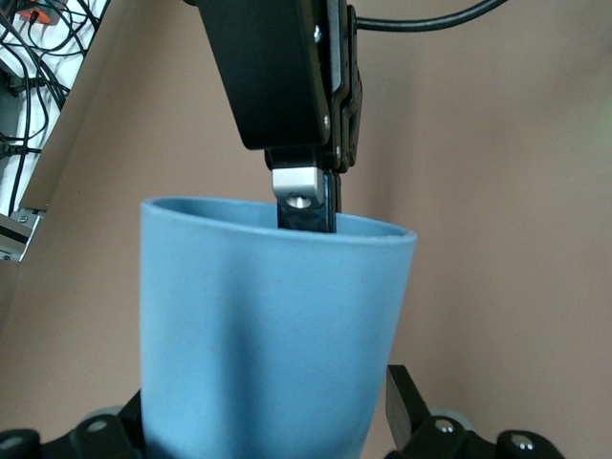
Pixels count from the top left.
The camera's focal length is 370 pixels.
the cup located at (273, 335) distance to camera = 4.0 inches
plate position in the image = Not found
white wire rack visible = No
